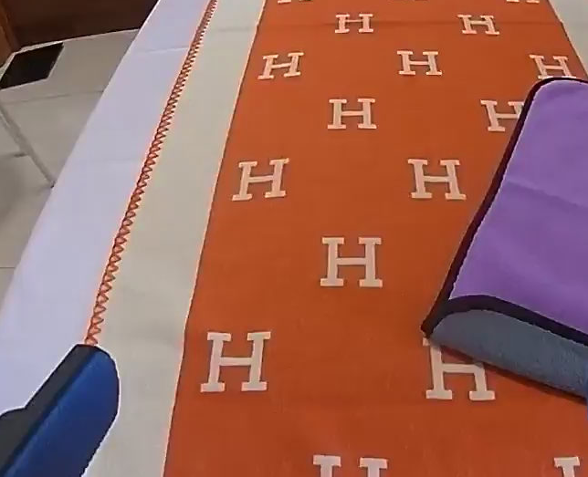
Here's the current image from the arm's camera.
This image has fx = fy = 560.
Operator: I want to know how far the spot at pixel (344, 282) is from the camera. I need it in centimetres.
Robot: Roughly 41.7 centimetres
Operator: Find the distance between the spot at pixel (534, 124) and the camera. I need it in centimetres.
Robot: Roughly 48.9 centimetres
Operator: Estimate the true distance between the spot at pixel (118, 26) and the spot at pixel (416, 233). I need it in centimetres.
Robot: Roughly 217.0 centimetres
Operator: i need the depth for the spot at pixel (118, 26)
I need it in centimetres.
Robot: Roughly 221.4 centimetres
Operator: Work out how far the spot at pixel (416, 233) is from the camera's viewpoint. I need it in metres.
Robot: Roughly 0.435 metres
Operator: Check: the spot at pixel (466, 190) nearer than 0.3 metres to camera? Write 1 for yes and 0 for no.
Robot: 0
